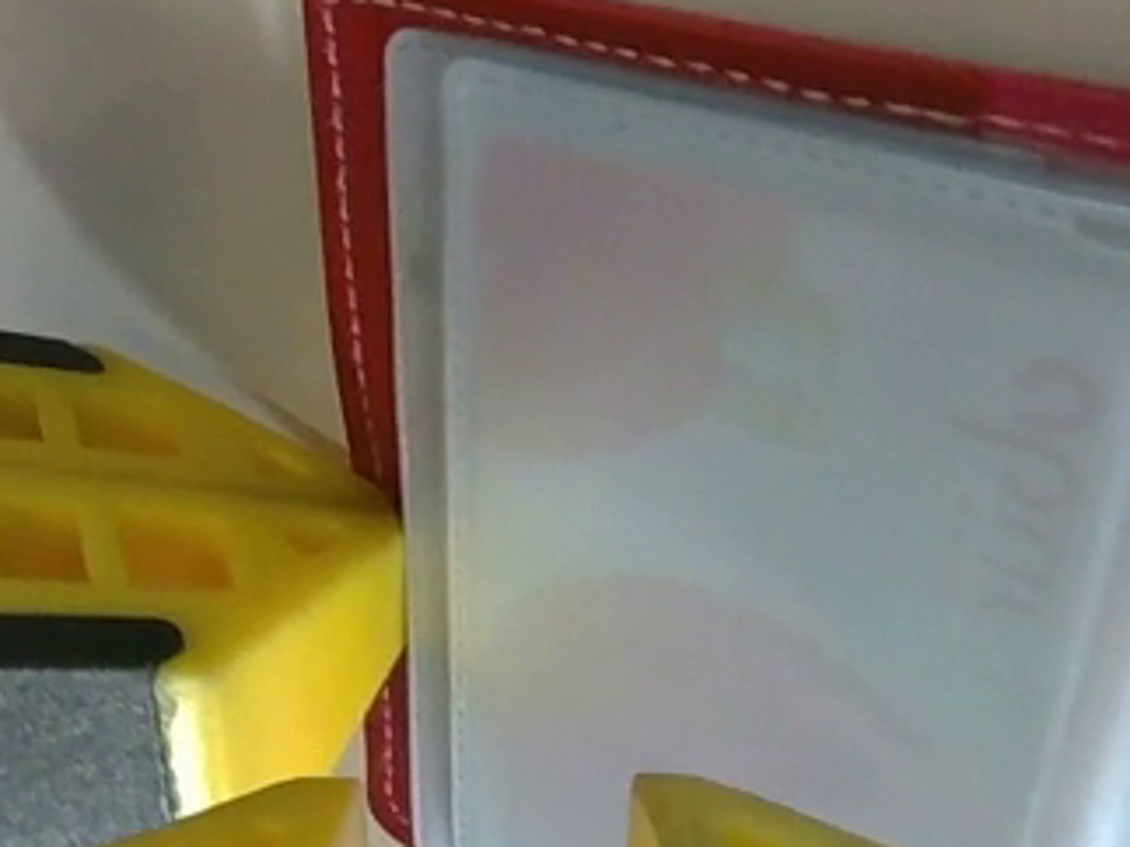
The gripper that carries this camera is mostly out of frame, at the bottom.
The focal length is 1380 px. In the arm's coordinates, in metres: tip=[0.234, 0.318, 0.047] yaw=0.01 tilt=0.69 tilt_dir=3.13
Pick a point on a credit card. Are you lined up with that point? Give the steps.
Credit card: at (767, 421)
Spot straight below the gripper: (695, 664)
Gap right in the image ~ 0.004 m
Gap up in the image ~ 0.024 m
Image right, in the arm's axes = (cos(yaw), sin(yaw)) = (cos(0.01), sin(0.01)) = (1.000, 0.010)
Image up, in the arm's axes = (-sin(yaw), cos(yaw)) = (-0.010, 1.000)
Move = gap right * image right + gap up * image up = 0.004 * (1.000, 0.010) + 0.024 * (-0.010, 1.000) = (0.004, 0.024) m
New position = tip + move = (0.234, 0.318) + (0.004, 0.024) = (0.238, 0.342) m
Length of the move = sqrt(0.004**2 + 0.024**2) = 0.024 m
Lined up (within 0.02 m)? 0.024 >= 0.02, so no
